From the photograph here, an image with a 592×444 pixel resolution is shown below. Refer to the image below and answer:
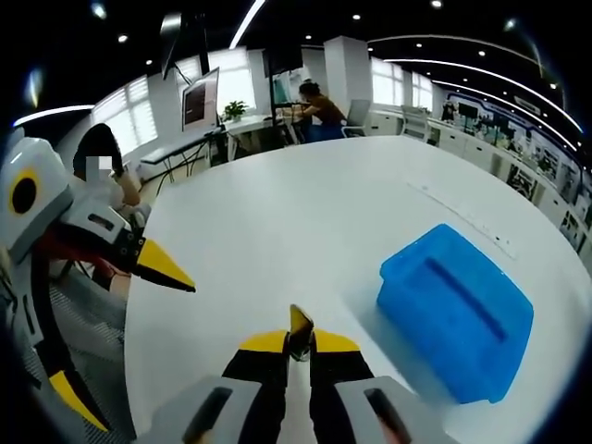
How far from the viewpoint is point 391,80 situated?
3.047 meters

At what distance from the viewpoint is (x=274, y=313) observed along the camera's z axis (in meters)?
0.182

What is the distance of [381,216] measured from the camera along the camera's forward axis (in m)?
0.290

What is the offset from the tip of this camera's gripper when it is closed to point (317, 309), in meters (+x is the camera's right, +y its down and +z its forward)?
(0.015, 0.013, 0.056)

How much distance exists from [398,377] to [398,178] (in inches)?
16.02

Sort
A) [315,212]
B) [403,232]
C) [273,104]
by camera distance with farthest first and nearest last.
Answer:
[273,104]
[315,212]
[403,232]

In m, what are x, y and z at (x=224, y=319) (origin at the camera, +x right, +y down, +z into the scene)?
(-0.076, 0.088, 0.177)

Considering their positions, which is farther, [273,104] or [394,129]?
[394,129]

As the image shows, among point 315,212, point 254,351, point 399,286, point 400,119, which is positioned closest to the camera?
point 254,351

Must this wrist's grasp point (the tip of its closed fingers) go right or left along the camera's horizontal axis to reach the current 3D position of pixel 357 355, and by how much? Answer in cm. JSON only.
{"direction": "right", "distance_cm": 2.3}

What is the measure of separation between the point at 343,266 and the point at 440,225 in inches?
5.03

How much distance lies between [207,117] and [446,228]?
720 millimetres

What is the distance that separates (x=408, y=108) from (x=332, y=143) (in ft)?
6.853

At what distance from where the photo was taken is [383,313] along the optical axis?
16.9 cm

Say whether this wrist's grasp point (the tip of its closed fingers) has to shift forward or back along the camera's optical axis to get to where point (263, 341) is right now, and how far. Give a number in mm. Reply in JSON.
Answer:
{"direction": "back", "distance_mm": 42}

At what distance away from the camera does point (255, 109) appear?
3.288 m

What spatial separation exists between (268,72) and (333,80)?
2307 mm

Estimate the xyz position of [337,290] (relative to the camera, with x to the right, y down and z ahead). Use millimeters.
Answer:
(40, 60, 197)

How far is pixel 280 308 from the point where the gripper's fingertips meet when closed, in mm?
66

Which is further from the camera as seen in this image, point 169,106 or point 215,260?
point 169,106

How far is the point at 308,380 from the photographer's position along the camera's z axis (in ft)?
0.419

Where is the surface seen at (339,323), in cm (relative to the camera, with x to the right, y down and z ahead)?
(3.8, 8.4, 16.8)

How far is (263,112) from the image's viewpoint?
334.5 centimetres

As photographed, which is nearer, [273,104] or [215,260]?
[215,260]

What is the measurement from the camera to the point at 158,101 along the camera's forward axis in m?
2.265

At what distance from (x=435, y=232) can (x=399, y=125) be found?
266.7cm

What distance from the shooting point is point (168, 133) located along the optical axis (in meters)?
2.725
